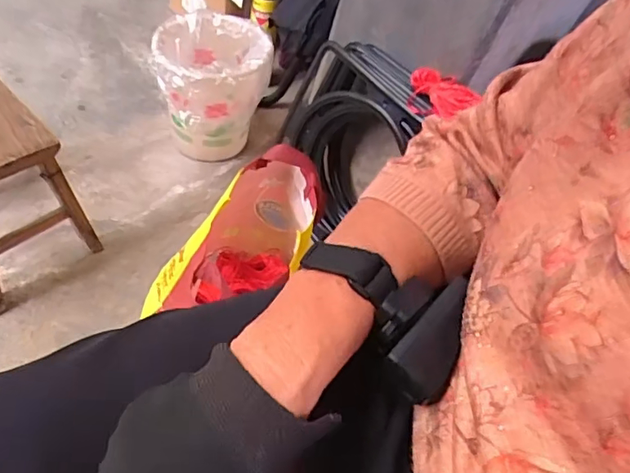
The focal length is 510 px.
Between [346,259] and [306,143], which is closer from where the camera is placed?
[346,259]

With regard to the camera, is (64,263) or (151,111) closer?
(64,263)

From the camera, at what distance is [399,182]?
0.342 metres

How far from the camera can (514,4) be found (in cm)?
69.7

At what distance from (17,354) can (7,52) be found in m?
0.776

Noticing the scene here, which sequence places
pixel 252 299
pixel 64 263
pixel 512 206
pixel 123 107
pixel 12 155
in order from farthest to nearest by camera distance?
pixel 123 107 > pixel 64 263 > pixel 12 155 > pixel 252 299 > pixel 512 206

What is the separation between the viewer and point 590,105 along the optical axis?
0.789 ft

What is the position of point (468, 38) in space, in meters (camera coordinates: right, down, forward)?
(0.194, -0.259, 0.722)

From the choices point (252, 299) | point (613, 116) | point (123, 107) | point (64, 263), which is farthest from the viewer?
point (123, 107)

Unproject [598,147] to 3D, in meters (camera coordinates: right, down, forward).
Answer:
(0.116, -0.037, 0.241)

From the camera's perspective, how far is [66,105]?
3.429ft

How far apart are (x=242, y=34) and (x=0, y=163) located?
1.741ft

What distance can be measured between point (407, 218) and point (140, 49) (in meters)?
1.097

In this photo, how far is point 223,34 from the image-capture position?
969mm

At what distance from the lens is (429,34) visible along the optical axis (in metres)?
0.746

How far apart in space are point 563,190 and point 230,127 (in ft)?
2.555

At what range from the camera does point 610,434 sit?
211 mm

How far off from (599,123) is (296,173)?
0.532m

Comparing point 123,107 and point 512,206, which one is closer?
point 512,206

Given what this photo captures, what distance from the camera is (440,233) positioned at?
32.6cm

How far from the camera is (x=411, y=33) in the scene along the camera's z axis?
761 mm

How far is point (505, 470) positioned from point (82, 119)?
106.3 centimetres

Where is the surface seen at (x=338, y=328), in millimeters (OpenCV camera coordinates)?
(11, 48, 276)
